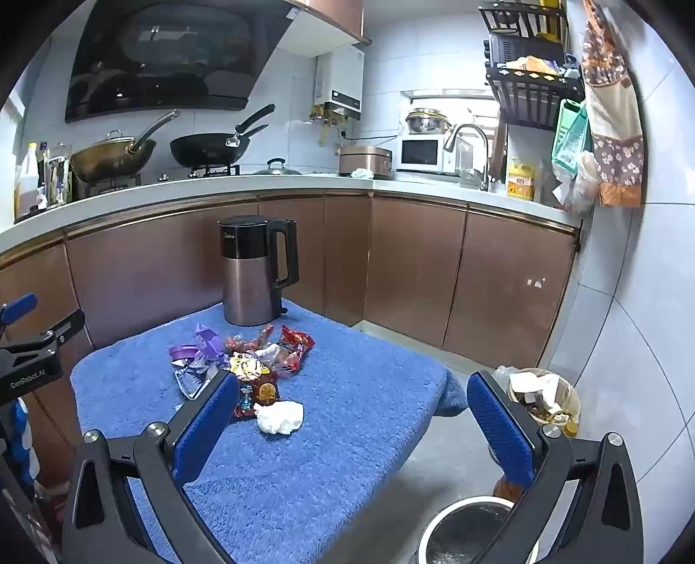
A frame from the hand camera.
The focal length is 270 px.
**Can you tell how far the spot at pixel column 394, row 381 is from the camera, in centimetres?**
about 44.3 cm

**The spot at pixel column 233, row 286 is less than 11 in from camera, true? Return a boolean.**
false

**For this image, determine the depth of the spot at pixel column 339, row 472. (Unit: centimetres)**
about 27.4 cm

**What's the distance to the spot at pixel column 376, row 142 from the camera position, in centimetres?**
about 161.7 cm

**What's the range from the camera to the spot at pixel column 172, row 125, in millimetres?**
about 796 mm

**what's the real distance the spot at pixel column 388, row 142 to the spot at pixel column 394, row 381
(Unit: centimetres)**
about 164.0 cm

